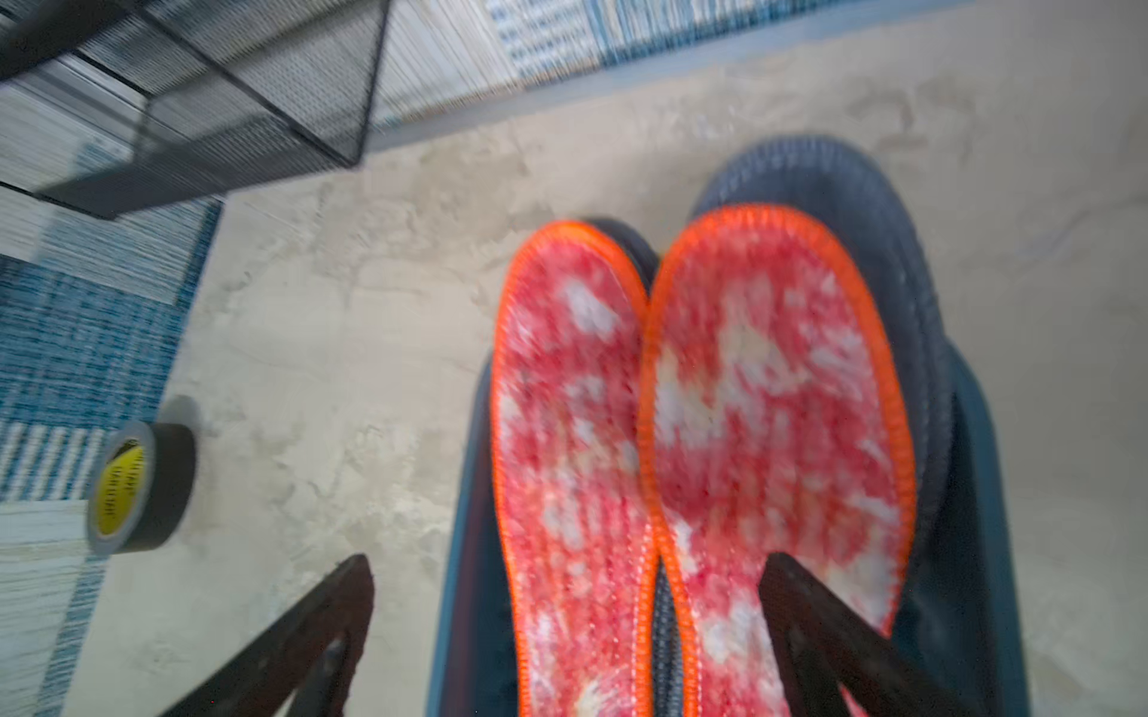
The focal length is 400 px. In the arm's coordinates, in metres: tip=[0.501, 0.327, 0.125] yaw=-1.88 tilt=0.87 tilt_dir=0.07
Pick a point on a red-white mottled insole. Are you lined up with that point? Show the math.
Red-white mottled insole: pixel (775, 446)
Spot straight below the gripper: (636, 555)
Error right in the picture ≈ 0.050 m
Error up in the picture ≈ 0.032 m
Picture right, in the arm's axes = (cos(yaw), sin(yaw)) = (cos(-1.88), sin(-1.88)) = (-0.304, -0.953)
Picture up, in the arm's axes = (-sin(yaw), cos(yaw)) = (0.953, -0.304)
Move = error right * picture right + error up * picture up = 0.050 * (-0.304, -0.953) + 0.032 * (0.953, -0.304) = (0.015, -0.057) m
Goal = tip + move = (0.501, 0.327) + (0.015, -0.057) = (0.516, 0.270) m
Distance to move = sqrt(0.015^2 + (-0.057)^2) = 0.059 m
Lined up (within 0.02 m)? 0.059 >= 0.02, so no
